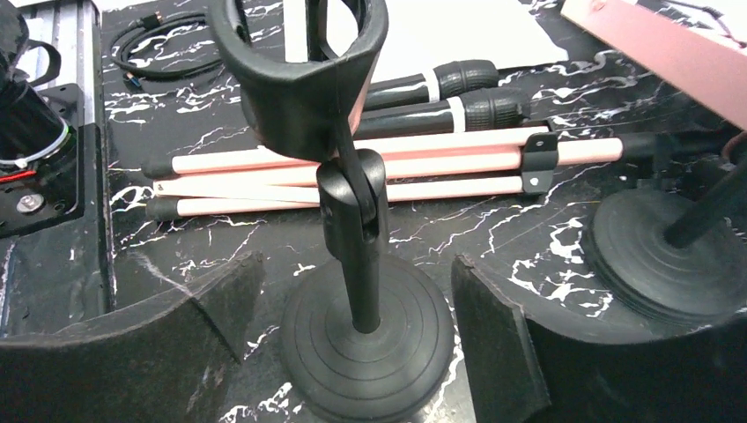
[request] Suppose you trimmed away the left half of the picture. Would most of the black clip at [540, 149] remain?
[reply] Yes
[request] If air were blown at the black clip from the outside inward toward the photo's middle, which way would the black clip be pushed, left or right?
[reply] Left
